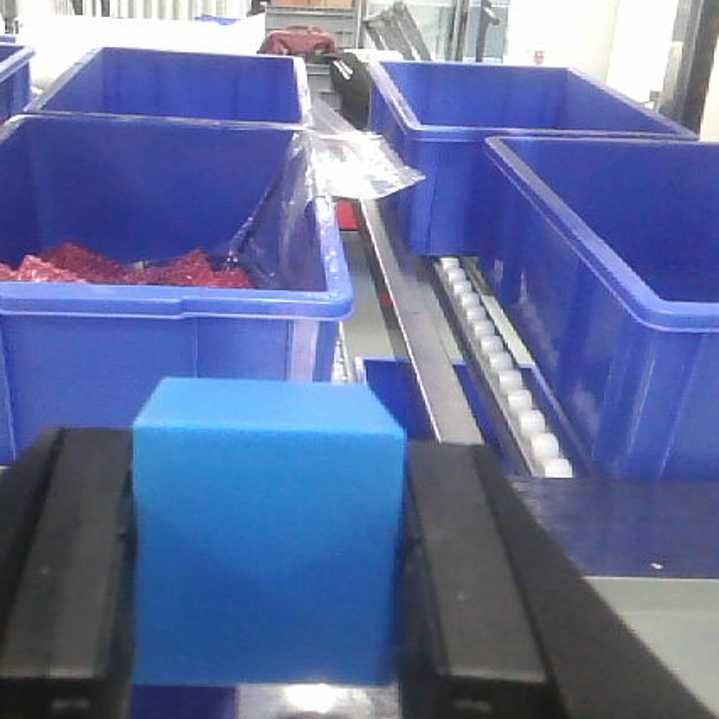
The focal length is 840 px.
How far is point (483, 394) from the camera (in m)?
0.817
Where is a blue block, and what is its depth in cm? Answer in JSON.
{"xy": [265, 530], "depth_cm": 10.2}
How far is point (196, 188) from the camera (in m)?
1.004
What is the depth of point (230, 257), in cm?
95.9
